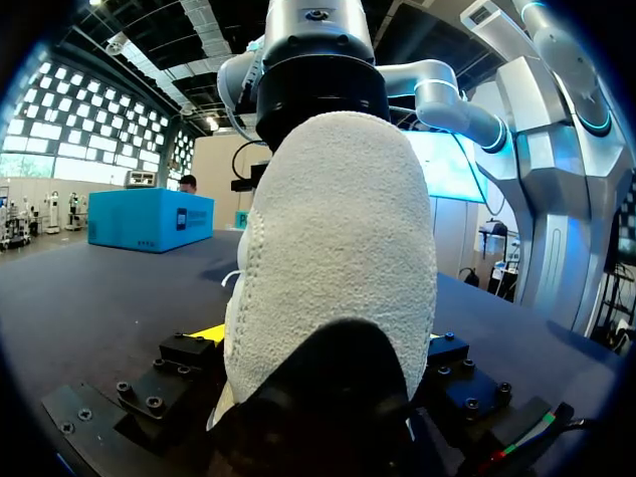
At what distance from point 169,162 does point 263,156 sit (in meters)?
4.412

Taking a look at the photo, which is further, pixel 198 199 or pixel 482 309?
pixel 198 199

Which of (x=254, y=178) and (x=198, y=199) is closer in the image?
(x=254, y=178)

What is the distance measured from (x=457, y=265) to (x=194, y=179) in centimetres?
323.0

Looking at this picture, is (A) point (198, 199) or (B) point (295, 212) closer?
(B) point (295, 212)

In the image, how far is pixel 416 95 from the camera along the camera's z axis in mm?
402

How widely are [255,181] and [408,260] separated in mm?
128

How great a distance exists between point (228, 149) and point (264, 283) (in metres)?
2.702

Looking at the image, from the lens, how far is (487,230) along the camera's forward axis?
2.150 meters

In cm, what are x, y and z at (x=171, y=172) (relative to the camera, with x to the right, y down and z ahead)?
(-409.1, -188.8, 470.8)

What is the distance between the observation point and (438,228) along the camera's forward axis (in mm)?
2329

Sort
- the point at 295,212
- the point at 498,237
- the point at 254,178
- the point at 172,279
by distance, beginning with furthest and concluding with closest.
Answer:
the point at 498,237 → the point at 172,279 → the point at 254,178 → the point at 295,212

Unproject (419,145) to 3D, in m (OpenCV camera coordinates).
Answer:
(0.995, -0.922, 1.773)

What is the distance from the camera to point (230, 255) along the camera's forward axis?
44.9 centimetres

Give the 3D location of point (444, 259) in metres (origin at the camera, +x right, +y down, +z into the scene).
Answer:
(1.620, 0.260, 2.366)

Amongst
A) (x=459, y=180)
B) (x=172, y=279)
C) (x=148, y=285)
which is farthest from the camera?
(x=459, y=180)

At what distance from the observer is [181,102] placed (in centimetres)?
417.7

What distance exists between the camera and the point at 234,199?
2321mm

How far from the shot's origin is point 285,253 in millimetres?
62

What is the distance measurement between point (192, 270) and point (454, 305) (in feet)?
1.315

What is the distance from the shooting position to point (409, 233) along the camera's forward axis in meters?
0.064

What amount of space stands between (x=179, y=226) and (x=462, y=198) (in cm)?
199.9

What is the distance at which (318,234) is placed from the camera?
61mm
